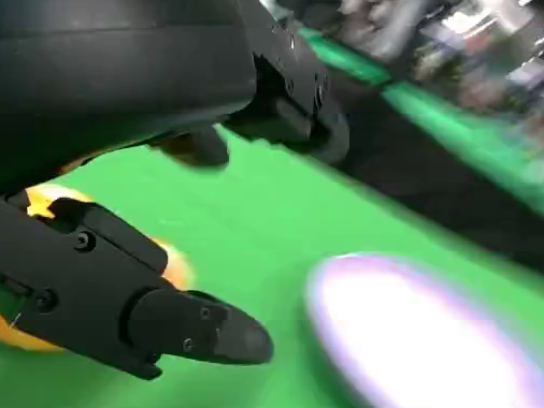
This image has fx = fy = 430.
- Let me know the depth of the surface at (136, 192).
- 316 mm
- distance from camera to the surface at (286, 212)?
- 392 mm
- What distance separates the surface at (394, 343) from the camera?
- 268 mm
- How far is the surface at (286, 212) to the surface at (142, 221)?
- 146 mm
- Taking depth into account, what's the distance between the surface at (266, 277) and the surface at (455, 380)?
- 135 mm
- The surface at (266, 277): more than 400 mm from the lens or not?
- No
